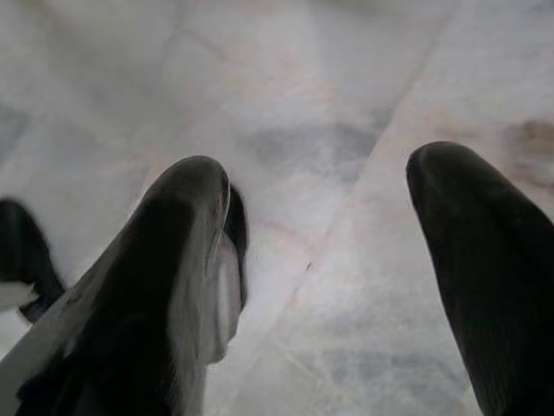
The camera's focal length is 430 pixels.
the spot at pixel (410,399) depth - 67.5 centimetres.
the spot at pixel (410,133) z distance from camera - 60.6 centimetres.
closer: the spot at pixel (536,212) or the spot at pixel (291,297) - The spot at pixel (536,212).
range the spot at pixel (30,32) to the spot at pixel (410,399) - 76.2 centimetres.
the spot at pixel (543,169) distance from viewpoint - 63.5 centimetres.
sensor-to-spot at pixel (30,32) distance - 56.1 centimetres.
